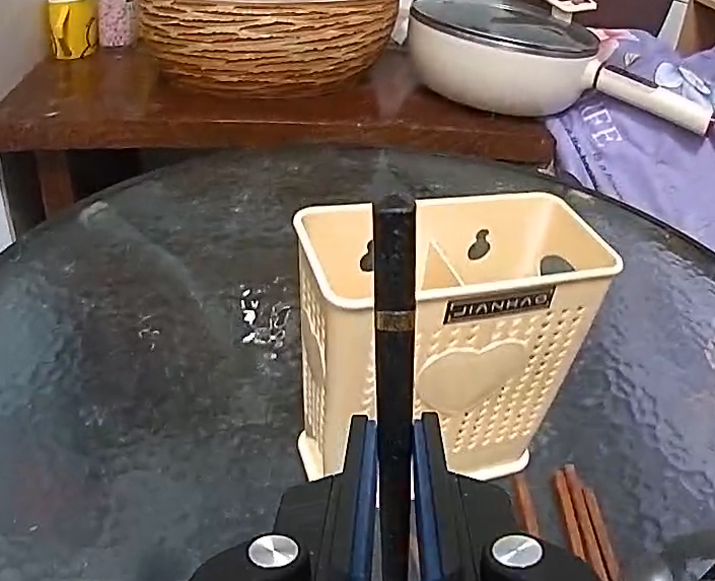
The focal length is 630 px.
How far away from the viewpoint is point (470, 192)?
2.149 feet

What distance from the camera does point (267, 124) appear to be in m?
0.747

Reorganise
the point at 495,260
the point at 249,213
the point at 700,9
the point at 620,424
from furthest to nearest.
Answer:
1. the point at 700,9
2. the point at 249,213
3. the point at 620,424
4. the point at 495,260

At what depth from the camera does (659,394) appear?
0.425 m

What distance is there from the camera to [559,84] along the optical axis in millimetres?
775

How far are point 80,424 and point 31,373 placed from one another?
63mm

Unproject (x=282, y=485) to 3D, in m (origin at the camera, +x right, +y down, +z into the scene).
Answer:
(-0.044, 0.112, 0.347)

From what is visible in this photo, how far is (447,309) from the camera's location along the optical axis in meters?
0.252

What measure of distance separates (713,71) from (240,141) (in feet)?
2.744

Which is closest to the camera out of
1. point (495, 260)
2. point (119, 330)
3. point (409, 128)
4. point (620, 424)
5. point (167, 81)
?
point (495, 260)

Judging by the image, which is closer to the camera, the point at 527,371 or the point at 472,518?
the point at 472,518

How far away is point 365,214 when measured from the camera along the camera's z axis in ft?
0.969

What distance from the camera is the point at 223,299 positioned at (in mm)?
475

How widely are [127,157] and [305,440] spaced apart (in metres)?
0.620

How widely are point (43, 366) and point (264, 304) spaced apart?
17.4cm

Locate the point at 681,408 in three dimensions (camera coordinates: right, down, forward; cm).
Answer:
(24.0, 9.0, 41.5)

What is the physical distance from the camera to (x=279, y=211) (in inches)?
22.97

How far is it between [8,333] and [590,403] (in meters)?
0.430

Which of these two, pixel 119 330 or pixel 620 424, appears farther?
pixel 119 330

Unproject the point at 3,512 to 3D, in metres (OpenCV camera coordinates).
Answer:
(-0.206, 0.129, 0.302)

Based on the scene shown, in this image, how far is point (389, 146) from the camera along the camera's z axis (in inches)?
28.62

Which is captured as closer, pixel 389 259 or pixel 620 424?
pixel 389 259

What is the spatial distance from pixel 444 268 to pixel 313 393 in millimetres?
93
